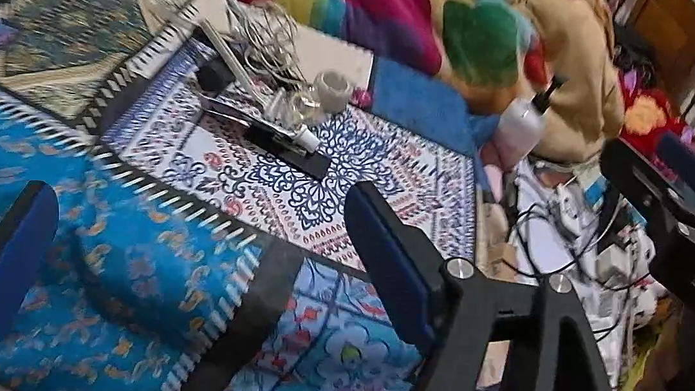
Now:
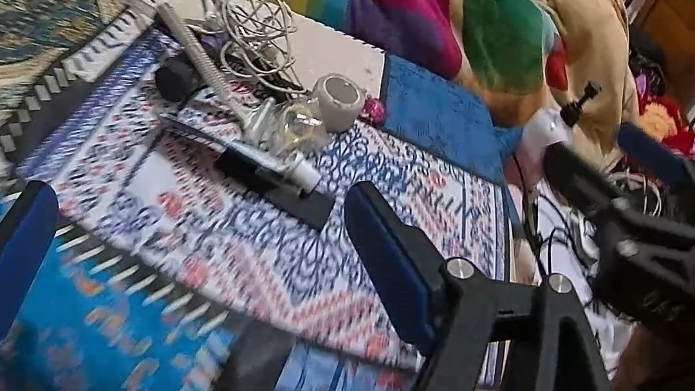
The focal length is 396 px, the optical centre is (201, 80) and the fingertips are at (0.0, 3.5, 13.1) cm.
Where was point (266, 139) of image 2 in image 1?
[279, 117]
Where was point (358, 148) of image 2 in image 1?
[349, 125]
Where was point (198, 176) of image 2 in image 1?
[231, 143]
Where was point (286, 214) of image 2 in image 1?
[295, 169]
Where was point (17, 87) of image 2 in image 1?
[91, 82]
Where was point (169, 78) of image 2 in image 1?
[210, 75]
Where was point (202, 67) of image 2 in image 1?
[232, 66]
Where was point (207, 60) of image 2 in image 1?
[236, 62]
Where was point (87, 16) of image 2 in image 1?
[138, 29]
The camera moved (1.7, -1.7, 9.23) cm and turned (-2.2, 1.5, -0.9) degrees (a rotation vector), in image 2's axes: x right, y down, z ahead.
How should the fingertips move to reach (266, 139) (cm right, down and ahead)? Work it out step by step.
Match in image 1: (279, 117)
Lens distortion: small
With the camera's turn undone = (279, 117) rotated by (2.2, -1.5, 0.9) degrees = (268, 103)
Parallax in y = 103 - 139 = -36 px
Pixels from centre = 103 - 80 = 23 px
Depth = (focal length * move down - pixels from centre * move ahead) / parallax = (396 * (-1.7) - 23 * 9.23) / (-36) = (-673.2 - 212.29) / (-36) = -885.49 / (-36) = 24.6 cm
Right of the camera = (x - centre x) * depth / focal length = (266 - 201) * 24.6 / 396 = 4.0 cm
Down from the camera = (y - centre y) * depth / focal length = (139 - 80) * 24.6 / 396 = 3.7 cm
Offset = (right, down, depth) - fingertips = (4.0, 3.7, 24.6) - (0.0, 3.5, 13.1) = (4.0, 0.2, 11.5) cm
If I closed now, would that point be between the fingertips? no
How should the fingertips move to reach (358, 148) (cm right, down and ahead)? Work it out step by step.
Match in image 1: (349, 125)
Lens distortion: small
With the camera's turn undone = (349, 125) rotated by (2.2, -1.5, 0.9) degrees = (336, 112)
Parallax in y = 112 - 148 = -36 px
Pixels from centre = 112 - 80 = 32 px
Depth = (focal length * move down - pixels from centre * move ahead) / parallax = (396 * (-1.7) - 32 * 9.23) / (-36) = (-673.2 - 295.36) / (-36) = -968.56 / (-36) = 26.9 cm
Right of the camera: about 11.4 cm
Down from the camera: about 5.0 cm
Offset = (right, down, depth) - fingertips = (11.4, 5.0, 26.9) - (0.0, 3.5, 13.1) = (11.4, 1.5, 13.8) cm
If I closed now, would that point be between the fingertips? no
